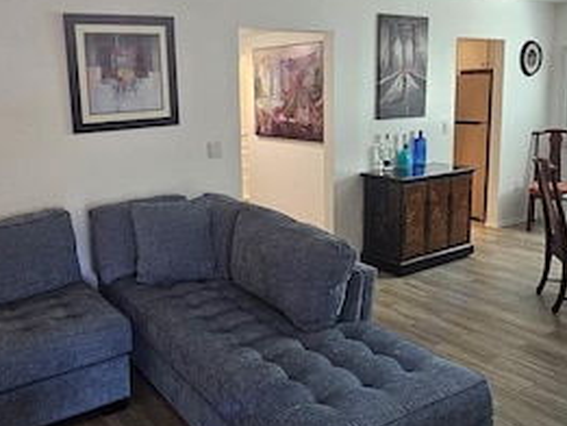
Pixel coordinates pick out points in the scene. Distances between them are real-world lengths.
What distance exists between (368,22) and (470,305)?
91.7 inches

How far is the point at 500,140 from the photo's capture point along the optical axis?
19.7 feet

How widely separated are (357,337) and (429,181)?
96.4 inches

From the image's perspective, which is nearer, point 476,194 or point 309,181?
point 309,181

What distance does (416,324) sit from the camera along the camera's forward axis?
3843 millimetres

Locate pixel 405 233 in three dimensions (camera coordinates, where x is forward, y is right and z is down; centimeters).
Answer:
(466, 96, 15)

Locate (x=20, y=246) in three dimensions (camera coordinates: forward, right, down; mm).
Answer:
(2965, -1374, 170)

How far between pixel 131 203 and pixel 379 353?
1755 mm

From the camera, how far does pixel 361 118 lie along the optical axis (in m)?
4.80

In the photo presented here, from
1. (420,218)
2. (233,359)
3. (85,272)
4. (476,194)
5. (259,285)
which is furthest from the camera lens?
(476,194)

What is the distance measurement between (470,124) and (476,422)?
458 centimetres

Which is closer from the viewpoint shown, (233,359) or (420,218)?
(233,359)

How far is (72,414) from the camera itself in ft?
8.74

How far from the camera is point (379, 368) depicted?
7.47 ft

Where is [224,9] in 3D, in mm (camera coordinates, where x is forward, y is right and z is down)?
(3798, -402, -1383)

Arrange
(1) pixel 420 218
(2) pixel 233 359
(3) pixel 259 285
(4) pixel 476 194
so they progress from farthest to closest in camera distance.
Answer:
(4) pixel 476 194
(1) pixel 420 218
(3) pixel 259 285
(2) pixel 233 359

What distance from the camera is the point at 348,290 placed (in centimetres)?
276

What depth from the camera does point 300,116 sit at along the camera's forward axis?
5209 millimetres

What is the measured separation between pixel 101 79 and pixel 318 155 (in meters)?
2.20

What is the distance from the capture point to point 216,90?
386cm

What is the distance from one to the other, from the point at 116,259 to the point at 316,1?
7.98 ft

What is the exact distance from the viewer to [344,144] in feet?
15.5

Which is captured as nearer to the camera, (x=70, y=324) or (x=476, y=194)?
(x=70, y=324)
